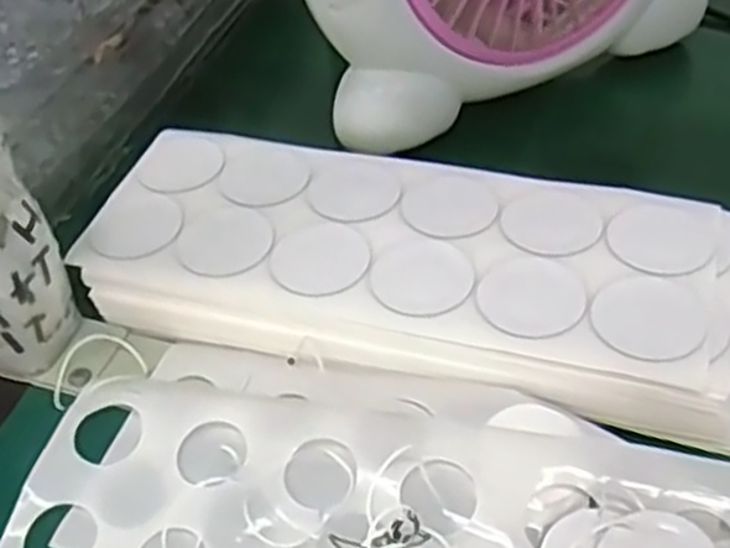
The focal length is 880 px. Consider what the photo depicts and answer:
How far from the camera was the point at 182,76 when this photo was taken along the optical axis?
54.6 cm

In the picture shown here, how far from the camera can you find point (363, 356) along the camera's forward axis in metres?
0.361

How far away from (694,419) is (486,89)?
235 millimetres

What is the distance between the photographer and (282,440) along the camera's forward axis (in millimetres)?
353

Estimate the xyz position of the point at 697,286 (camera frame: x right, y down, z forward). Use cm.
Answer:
(13.5, 0.5, 35.9)

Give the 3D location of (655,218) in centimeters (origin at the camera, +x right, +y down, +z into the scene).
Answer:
(12.6, -2.4, 38.5)

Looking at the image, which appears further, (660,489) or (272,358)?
(272,358)

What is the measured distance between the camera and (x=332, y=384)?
0.371 meters

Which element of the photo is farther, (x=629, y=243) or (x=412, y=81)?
(x=412, y=81)

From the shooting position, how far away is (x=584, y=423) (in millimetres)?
345

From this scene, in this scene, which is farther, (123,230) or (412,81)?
(412,81)

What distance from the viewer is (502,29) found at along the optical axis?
470 millimetres

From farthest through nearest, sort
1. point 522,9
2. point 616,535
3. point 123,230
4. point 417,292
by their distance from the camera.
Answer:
point 522,9
point 123,230
point 417,292
point 616,535

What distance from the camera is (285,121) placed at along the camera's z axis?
72.4cm

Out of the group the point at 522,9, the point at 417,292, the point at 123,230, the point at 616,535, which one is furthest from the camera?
the point at 522,9

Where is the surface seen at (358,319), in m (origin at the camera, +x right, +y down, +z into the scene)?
(-0.003, 0.019, 0.366)

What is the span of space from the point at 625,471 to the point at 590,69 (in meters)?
0.315

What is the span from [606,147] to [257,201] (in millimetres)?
232

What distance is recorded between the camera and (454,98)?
49.3 centimetres

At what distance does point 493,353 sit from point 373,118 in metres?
0.179

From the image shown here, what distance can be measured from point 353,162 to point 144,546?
0.203 meters

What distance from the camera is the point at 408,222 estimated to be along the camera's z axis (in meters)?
0.399

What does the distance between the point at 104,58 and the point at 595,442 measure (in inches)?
13.20
